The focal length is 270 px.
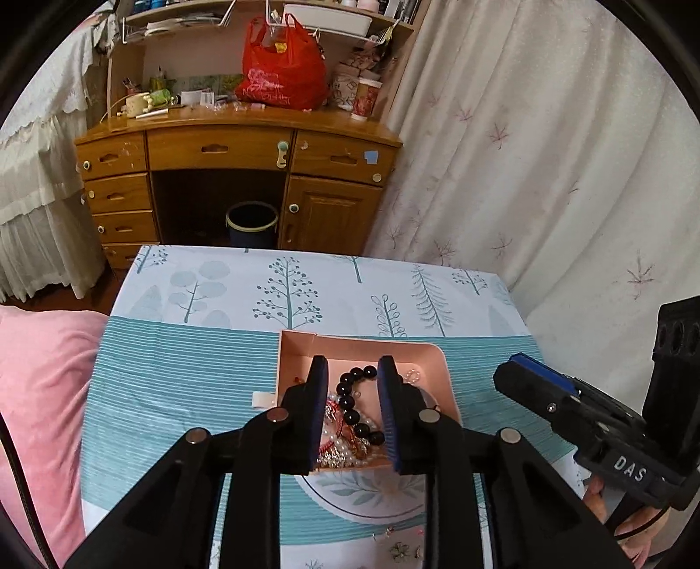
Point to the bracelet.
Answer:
[355,405]

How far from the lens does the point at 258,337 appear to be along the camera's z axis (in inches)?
11.32

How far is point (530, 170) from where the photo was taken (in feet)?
1.353

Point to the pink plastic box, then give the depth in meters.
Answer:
(431, 356), 0.289 meters

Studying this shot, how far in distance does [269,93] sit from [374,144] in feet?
1.333

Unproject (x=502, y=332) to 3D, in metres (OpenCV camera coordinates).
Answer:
(0.257, 0.059, 0.395)

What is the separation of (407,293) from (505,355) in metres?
0.186

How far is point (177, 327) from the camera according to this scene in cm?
26.5

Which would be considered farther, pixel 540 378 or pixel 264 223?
pixel 264 223

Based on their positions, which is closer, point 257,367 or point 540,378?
point 540,378

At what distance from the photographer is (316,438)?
0.248ft

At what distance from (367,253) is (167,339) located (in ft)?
2.946

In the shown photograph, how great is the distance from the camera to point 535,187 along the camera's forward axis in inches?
16.05

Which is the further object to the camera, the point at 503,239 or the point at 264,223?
the point at 264,223

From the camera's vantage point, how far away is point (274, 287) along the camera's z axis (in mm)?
339

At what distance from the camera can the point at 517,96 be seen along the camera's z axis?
36.6 centimetres

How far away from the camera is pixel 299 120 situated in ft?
2.241

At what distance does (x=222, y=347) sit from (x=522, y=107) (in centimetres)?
69.0

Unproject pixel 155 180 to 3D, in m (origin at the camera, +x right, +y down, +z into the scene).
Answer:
(-0.669, -0.403, 0.693)
